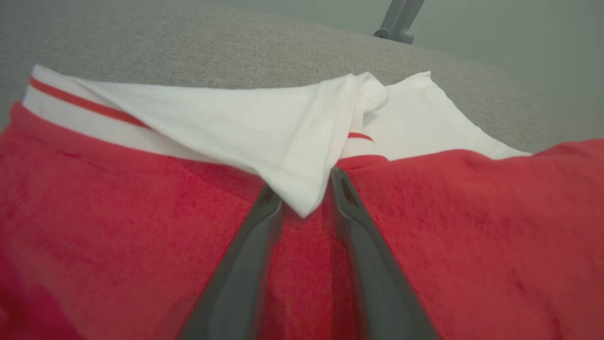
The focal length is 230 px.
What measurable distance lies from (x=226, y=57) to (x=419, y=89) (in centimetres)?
15.1

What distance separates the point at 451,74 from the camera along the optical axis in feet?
0.73

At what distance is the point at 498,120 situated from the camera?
0.19m

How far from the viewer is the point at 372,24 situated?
0.51 m

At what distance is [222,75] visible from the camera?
15.7 centimetres

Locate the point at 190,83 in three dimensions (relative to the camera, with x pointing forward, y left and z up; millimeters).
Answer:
(146, 71, 50)

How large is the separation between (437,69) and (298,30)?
141 millimetres

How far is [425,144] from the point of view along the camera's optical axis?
153 millimetres

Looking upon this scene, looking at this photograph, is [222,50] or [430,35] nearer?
[222,50]

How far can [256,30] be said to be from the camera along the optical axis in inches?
7.93

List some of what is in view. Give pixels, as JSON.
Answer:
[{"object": "garment", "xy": [472, 227]}]

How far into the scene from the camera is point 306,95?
14.2 centimetres

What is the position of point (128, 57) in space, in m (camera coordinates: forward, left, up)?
(0.151, 0.116, 0.071)

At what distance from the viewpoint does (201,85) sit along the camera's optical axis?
14.7 centimetres

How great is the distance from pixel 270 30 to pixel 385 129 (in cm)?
13.8

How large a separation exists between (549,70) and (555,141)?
627 mm

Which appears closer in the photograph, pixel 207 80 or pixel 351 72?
pixel 207 80

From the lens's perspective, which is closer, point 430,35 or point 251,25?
point 251,25
